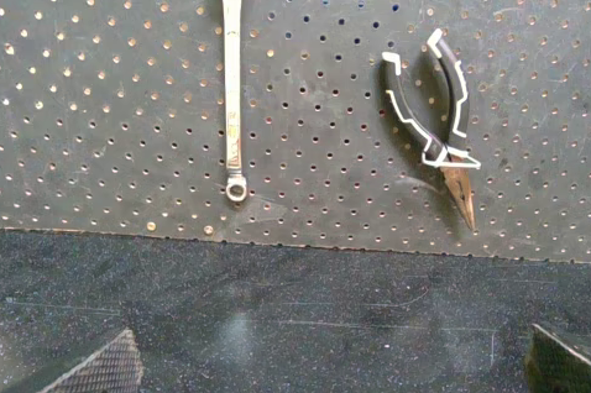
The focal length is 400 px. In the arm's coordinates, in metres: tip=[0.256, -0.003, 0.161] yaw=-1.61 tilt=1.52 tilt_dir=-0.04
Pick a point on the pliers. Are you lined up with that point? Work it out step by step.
Pliers: pixel (444, 155)
Spot straight below the gripper: below the picture
Offset right in the picture ≈ 0.098 m
Offset up in the picture ≈ 0.247 m
Picture right, in the arm's axes = (cos(yaw), sin(yaw)) = (cos(-1.61), sin(-1.61)) = (-0.039, -0.999)
Picture up, in the arm's axes = (-sin(yaw), cos(yaw)) = (0.999, -0.039)
Move = offset right × picture right + offset up × picture up = 0.098 × (-0.039, -0.999) + 0.247 × (0.999, -0.039) = (0.243, -0.108) m
Target = tip + move = (0.256, -0.003) + (0.243, -0.108) = (0.499, -0.111) m
Length of the move = √(0.243² + (-0.108)²) = 0.266 m
Lined up (within 0.02 m)? 0.266 ≥ 0.02, so no
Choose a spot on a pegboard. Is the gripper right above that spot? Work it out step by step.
Pegboard: pixel (80, 141)
Spot straight below the gripper: below the picture
Offset right in the picture ≈ -0.206 m
Offset up in the picture ≈ 0.242 m
Picture right, in the arm's axes = (cos(yaw), sin(yaw)) = (cos(-1.61), sin(-1.61)) = (-0.039, -0.999)
Picture up, in the arm's axes = (-sin(yaw), cos(yaw)) = (0.999, -0.039)
Move = offset right × picture right + offset up × picture up = -0.206 × (-0.039, -0.999) + 0.242 × (0.999, -0.039) = (0.250, 0.196) m
Target = tip + move = (0.256, -0.003) + (0.250, 0.196) = (0.506, 0.193) m
Length of the move = √(0.250² + 0.196²) = 0.318 m
Lined up (within 0.02 m)? 0.318 ≥ 0.02, so no
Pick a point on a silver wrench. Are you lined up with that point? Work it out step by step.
Silver wrench: pixel (233, 12)
Spot straight below the gripper: below the picture
Offset right in the picture ≈ -0.080 m
Offset up in the picture ≈ 0.253 m
Picture right, in the arm's axes = (cos(yaw), sin(yaw)) = (cos(-1.61), sin(-1.61)) = (-0.039, -0.999)
Picture up, in the arm's axes = (-sin(yaw), cos(yaw)) = (0.999, -0.039)
Move = offset right × picture right + offset up × picture up = -0.080 × (-0.039, -0.999) + 0.253 × (0.999, -0.039) = (0.256, 0.070) m
Target = tip + move = (0.256, -0.003) + (0.256, 0.070) = (0.512, 0.067) m
Length of the move = √(0.256² + 0.070²) = 0.265 m
Lined up (within 0.02 m)? 0.265 ≥ 0.02, so no
